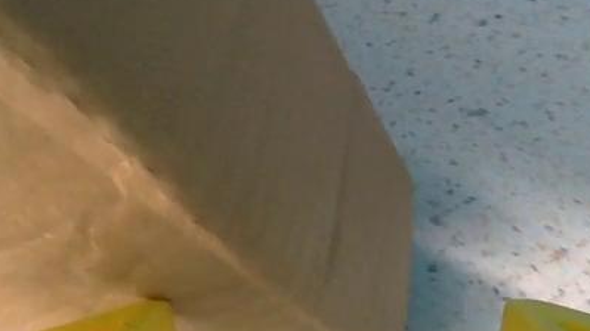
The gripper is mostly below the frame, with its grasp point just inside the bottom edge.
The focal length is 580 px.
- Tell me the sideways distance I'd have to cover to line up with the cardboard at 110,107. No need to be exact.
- 25 mm to the left.
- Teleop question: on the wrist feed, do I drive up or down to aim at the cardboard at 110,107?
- Up.
